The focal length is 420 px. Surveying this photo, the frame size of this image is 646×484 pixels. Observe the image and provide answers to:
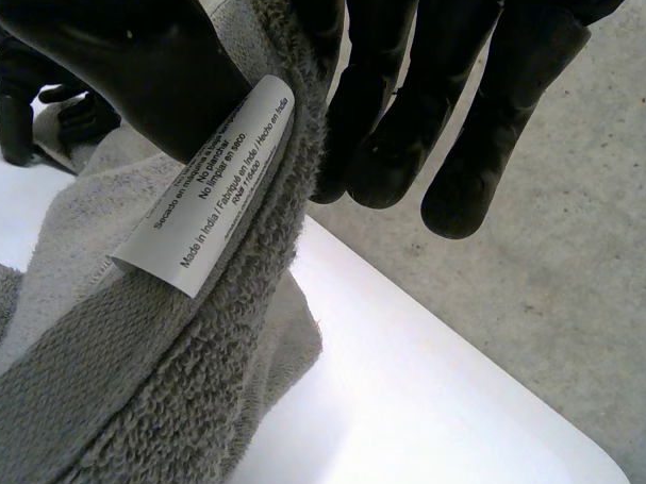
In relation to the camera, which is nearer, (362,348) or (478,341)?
(362,348)

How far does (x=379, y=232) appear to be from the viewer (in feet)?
2.474

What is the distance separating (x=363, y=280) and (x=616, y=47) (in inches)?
19.80

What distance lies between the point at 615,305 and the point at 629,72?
34.1cm

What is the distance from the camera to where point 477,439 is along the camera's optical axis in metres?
0.424

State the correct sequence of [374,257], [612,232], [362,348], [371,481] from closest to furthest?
1. [371,481]
2. [362,348]
3. [612,232]
4. [374,257]

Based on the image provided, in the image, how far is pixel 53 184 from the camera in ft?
1.203

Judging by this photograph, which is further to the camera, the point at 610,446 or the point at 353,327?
the point at 610,446

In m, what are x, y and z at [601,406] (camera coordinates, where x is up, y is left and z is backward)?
(-0.255, -0.430, -0.642)

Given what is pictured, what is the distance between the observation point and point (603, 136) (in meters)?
0.615

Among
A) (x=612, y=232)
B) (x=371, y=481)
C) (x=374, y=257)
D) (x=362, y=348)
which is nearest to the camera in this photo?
(x=371, y=481)

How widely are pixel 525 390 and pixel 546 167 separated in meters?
0.354

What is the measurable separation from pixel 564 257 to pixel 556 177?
4.96 inches

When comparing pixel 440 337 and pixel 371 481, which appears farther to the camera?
pixel 440 337

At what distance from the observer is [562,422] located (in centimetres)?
64.0

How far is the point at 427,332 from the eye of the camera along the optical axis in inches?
24.72

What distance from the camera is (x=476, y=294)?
0.700m

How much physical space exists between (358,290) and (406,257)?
0.165m

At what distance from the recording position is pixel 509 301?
68.1cm

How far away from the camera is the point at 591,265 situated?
0.633 meters

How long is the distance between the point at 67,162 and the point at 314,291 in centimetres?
29.7

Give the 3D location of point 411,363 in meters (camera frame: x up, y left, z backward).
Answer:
(-0.143, -0.104, -0.496)

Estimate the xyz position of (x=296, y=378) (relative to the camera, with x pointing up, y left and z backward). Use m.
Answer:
(-0.110, 0.021, -0.339)
